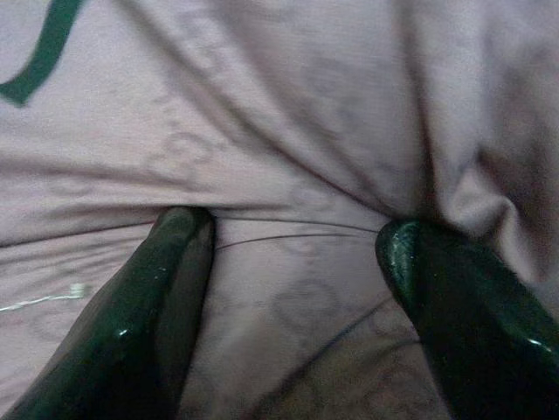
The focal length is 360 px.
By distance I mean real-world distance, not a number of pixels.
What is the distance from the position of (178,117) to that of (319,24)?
39 mm

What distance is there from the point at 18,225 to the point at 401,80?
89 millimetres

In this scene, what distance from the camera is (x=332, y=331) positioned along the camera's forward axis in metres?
0.090

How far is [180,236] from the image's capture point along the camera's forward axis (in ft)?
0.251

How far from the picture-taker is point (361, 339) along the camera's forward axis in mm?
89

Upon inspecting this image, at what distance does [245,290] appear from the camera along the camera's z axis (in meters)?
0.090

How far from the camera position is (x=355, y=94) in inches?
2.91

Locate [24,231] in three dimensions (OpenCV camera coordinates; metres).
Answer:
(-0.060, 0.005, 0.083)

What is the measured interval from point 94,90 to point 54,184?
0.025m

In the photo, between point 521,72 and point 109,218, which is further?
point 109,218

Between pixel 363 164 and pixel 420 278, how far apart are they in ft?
0.097

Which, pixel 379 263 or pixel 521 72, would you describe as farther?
pixel 379 263

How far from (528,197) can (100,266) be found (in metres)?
0.101

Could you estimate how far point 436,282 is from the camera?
7.8 cm

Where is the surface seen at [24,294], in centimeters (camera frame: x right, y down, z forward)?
(-6.4, 2.1, 8.8)

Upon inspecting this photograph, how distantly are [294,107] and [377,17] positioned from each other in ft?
0.077

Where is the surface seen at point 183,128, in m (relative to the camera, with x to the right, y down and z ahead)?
(-0.024, -0.019, 0.085)

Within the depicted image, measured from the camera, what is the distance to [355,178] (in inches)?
3.30

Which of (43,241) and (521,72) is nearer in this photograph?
(521,72)

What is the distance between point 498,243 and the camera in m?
0.078

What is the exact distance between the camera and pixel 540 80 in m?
0.067
